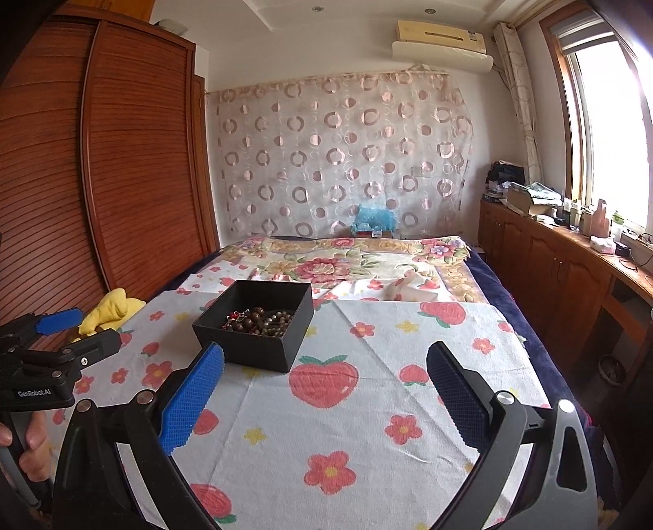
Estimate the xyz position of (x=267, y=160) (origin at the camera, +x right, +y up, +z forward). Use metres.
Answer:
(-0.514, 1.011, 2.022)

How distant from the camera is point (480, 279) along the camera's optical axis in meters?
0.99

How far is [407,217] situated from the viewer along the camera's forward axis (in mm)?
2057

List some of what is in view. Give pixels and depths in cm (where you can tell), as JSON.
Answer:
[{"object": "yellow plush toy", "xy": [108, 309]}, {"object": "black open box", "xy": [256, 321], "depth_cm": 33.4}, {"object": "flowered cloth", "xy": [347, 407], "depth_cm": 23.3}]

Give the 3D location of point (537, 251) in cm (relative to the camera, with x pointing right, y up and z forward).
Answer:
(127.9, 14.1, 111.2)

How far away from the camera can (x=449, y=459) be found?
6.31 inches

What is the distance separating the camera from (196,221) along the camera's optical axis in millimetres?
1289

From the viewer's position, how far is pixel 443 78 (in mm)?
1458

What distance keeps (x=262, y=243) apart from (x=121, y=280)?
0.89 m

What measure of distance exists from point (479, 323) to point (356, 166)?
1907mm

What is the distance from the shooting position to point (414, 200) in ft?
6.51

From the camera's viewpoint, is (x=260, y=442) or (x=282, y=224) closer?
(x=260, y=442)

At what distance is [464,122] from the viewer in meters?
1.60

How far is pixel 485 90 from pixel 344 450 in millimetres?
2578

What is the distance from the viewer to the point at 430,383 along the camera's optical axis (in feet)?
0.81

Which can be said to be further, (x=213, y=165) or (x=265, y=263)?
(x=213, y=165)

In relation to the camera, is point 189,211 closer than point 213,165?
Yes

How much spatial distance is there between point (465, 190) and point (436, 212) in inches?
13.41
